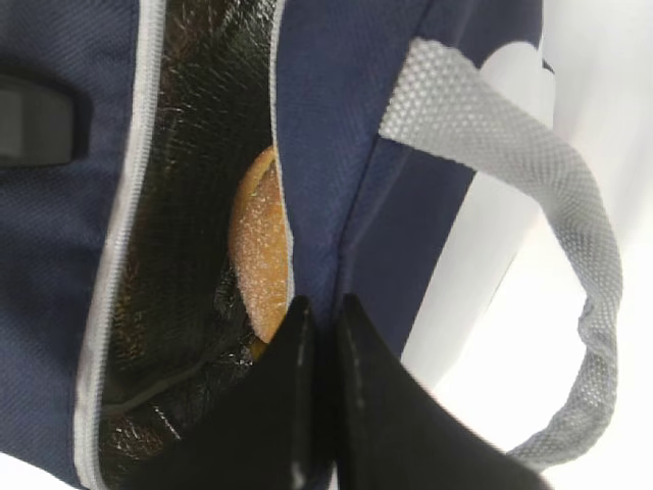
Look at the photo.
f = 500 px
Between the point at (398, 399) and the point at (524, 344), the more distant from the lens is the point at (524, 344).
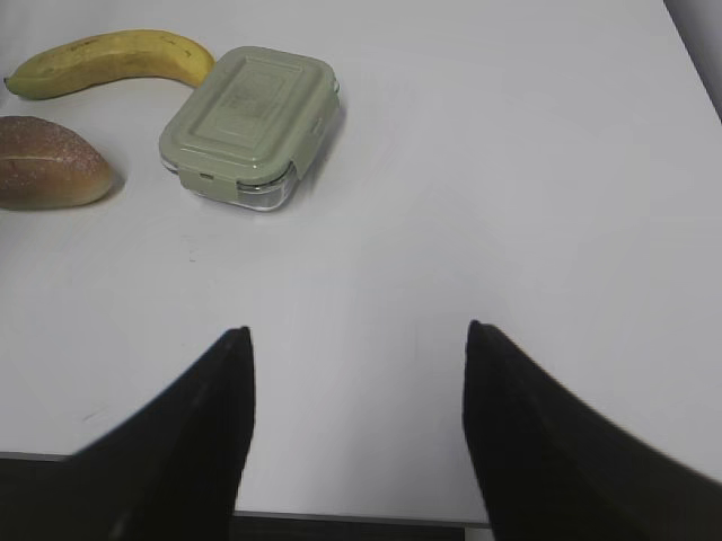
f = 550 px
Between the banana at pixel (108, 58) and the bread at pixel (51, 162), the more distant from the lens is the banana.
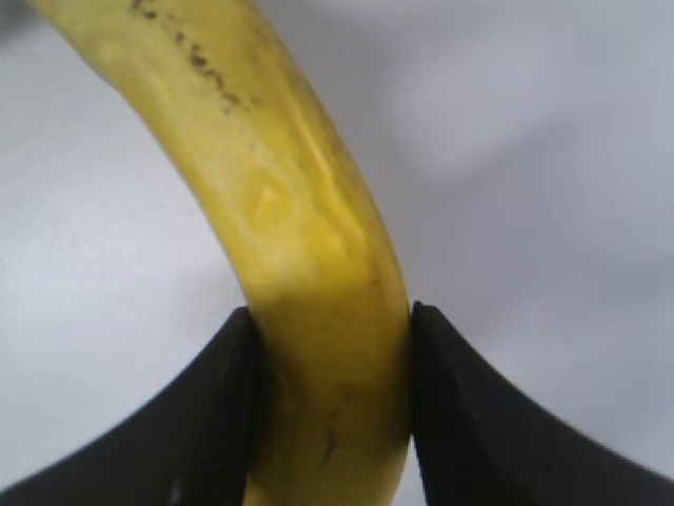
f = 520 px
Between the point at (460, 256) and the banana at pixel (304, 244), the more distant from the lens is the point at (460, 256).
